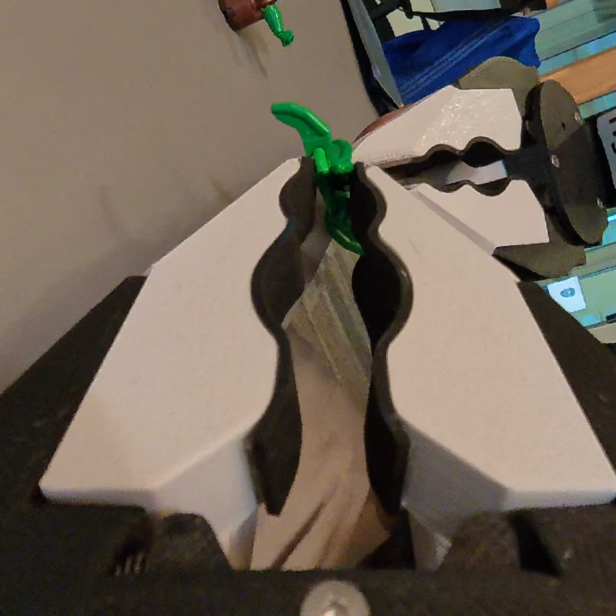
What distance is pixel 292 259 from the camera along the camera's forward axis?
10.3 cm

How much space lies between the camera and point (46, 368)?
83mm

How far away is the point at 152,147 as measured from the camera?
15.8 cm

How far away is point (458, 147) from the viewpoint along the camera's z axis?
0.18 metres

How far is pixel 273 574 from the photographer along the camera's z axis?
58mm

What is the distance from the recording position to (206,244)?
103 millimetres

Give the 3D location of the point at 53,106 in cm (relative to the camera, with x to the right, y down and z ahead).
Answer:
(-5.6, -4.6, 12.7)

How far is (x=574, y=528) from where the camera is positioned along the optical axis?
0.06 m

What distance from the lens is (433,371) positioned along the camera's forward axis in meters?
0.08

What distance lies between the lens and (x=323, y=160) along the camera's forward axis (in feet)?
0.45
